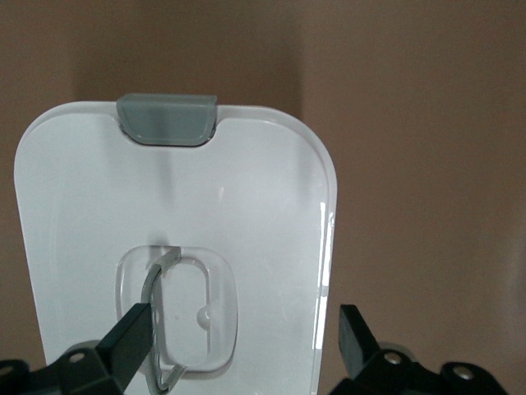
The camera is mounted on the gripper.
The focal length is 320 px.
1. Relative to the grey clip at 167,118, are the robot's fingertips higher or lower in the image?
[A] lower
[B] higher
A
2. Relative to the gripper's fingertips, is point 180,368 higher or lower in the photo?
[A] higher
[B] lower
B
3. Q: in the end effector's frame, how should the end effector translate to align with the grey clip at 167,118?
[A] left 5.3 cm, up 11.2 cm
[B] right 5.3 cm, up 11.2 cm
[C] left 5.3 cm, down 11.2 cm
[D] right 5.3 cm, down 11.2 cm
A
